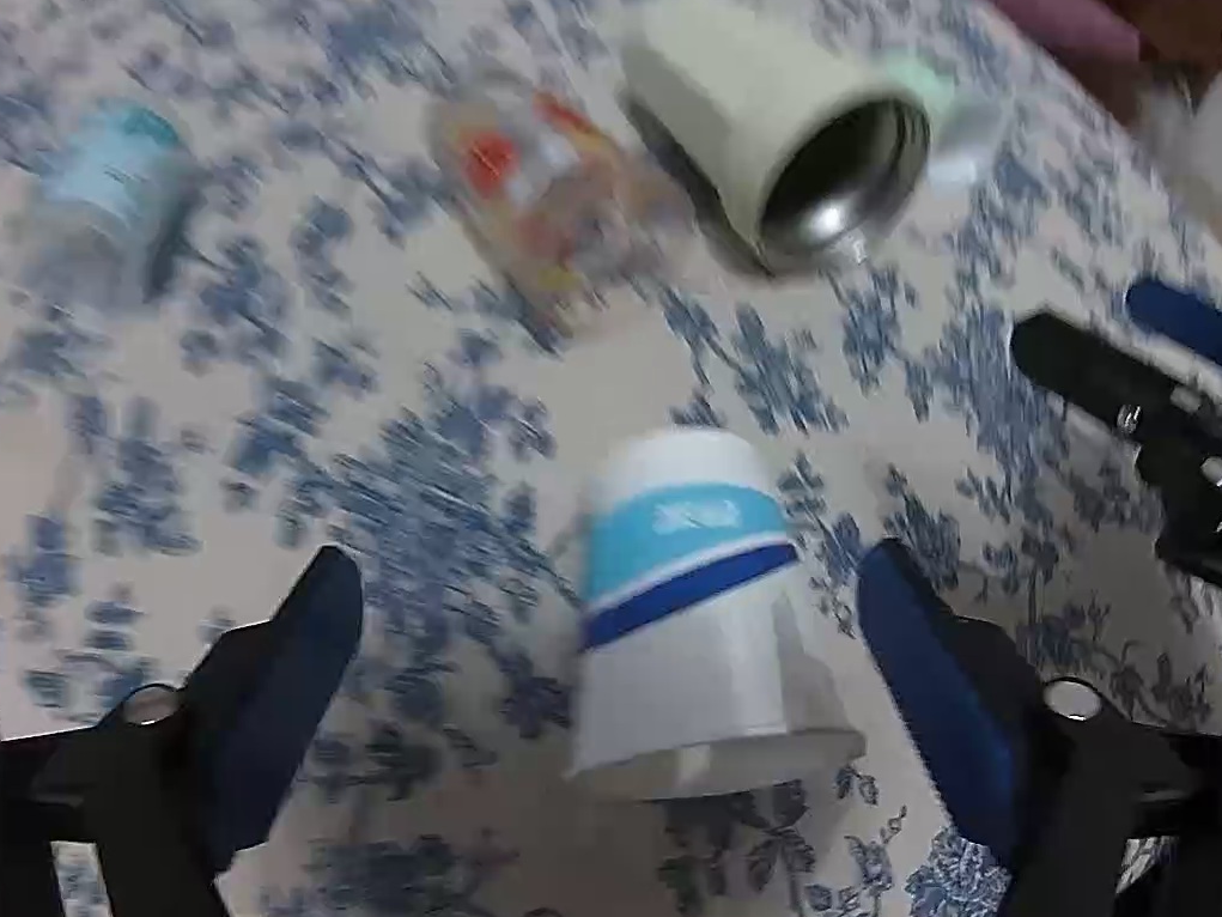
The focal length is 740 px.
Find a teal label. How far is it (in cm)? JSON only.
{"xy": [657, 534], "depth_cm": 17.1}
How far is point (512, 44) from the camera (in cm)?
39.5
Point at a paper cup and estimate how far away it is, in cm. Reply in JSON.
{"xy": [704, 691], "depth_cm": 14.0}
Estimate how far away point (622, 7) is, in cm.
44.3
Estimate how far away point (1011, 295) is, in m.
0.324
